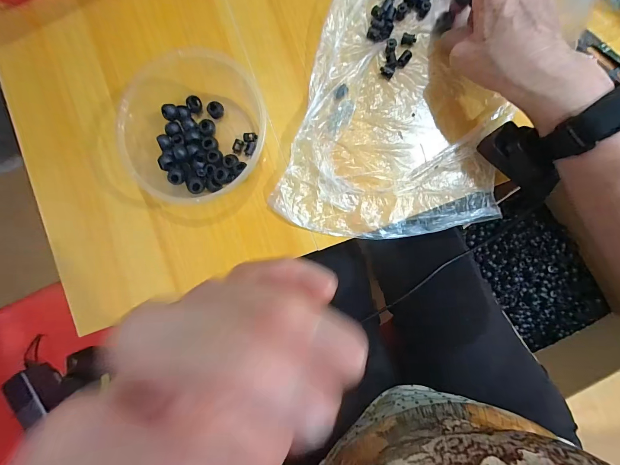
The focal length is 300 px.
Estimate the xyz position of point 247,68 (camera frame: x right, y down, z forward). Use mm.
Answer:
(-69, -181, 328)

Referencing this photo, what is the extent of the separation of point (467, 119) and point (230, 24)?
0.278 metres

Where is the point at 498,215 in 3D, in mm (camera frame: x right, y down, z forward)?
(186, -17, 293)

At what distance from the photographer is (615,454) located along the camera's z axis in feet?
2.232

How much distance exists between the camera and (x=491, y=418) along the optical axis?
26.5cm

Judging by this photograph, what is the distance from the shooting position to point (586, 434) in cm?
72.5

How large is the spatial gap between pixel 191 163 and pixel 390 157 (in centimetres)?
21.1

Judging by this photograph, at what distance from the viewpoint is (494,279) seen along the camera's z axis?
2.089ft

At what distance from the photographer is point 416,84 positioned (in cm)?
30.7

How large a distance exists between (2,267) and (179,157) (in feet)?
3.879

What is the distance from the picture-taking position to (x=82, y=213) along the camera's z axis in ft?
1.126

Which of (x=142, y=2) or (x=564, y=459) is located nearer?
(x=564, y=459)

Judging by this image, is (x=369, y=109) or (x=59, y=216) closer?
(x=369, y=109)

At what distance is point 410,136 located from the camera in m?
0.307

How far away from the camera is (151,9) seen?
0.343 meters

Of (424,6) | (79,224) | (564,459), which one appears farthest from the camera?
(79,224)

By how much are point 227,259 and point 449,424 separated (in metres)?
0.259

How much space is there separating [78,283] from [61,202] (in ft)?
0.316

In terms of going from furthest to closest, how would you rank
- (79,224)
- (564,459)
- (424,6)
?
1. (79,224)
2. (424,6)
3. (564,459)

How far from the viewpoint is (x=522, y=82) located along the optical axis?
221mm

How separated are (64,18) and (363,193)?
0.414 meters

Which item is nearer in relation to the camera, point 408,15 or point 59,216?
point 408,15

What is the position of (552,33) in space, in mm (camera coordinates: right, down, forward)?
(176, -145, 216)
